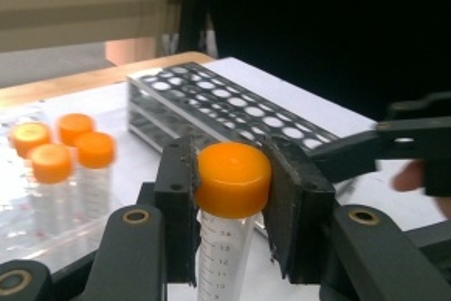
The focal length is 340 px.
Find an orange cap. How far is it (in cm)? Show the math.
Location: (93, 143)
Edge pixels: (94, 132), (94, 168)
Apparent span = 168 − 132 = 36 px
Real span ≈ 2.0 cm
Depth = focal length × real span / apparent span = 340 × 2.0 / 36 = 18.9 cm
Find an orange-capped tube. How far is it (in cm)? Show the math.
Location: (76, 124)
Edge pixels: (59, 130), (93, 130)
Apparent span = 93 − 59 = 34 px
Real span ≈ 1.8 cm
Depth = focal length × real span / apparent span = 340 × 1.8 / 34 = 18.0 cm
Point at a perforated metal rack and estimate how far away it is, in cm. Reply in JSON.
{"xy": [188, 101], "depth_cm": 33.9}
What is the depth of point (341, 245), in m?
0.064
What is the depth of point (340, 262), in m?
0.068
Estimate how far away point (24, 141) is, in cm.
17.3
